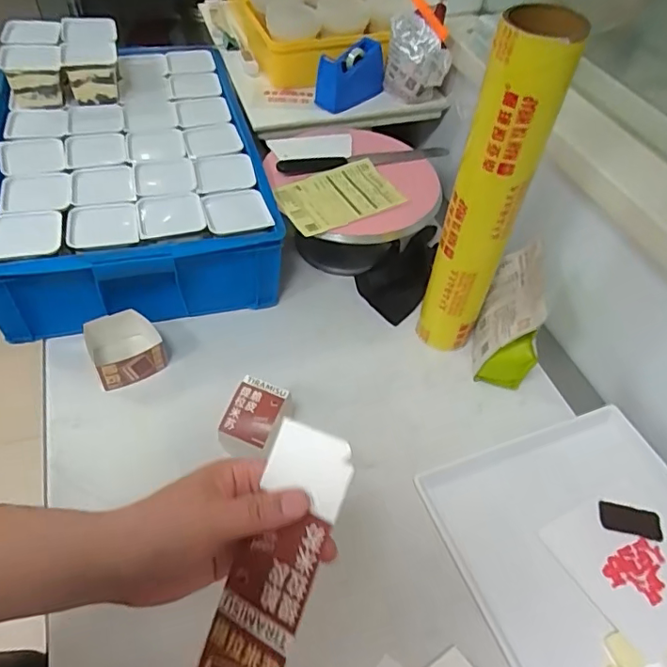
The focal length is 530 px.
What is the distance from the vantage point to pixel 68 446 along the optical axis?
701mm

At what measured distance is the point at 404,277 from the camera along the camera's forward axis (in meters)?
0.889

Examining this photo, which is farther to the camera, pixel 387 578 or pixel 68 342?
pixel 68 342

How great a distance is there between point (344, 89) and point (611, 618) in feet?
2.924

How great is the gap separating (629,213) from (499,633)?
559 mm

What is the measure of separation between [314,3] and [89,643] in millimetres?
1036

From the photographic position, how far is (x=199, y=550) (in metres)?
0.313

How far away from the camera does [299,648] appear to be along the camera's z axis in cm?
57.1

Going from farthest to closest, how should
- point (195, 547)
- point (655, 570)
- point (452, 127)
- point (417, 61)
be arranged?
point (452, 127)
point (417, 61)
point (655, 570)
point (195, 547)

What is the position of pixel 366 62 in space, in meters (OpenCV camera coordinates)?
(0.058, -0.483, 0.957)

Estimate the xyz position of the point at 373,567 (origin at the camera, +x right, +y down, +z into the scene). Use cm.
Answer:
(4.5, 27.1, 61.8)

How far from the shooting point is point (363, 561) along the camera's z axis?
0.621 metres

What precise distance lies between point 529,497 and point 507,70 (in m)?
0.493

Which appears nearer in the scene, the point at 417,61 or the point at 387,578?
the point at 387,578

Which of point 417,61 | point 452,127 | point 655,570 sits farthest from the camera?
point 452,127

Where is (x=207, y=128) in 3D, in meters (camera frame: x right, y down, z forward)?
(-0.216, -0.350, 0.908)

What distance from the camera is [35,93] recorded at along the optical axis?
87.7 cm

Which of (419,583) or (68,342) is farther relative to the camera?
(68,342)

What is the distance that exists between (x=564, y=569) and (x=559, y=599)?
1.48 inches

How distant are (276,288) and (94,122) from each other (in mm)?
399

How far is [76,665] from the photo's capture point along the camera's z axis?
0.521 metres

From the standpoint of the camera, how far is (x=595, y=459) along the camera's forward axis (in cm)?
72.1

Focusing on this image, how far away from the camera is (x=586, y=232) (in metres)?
0.792
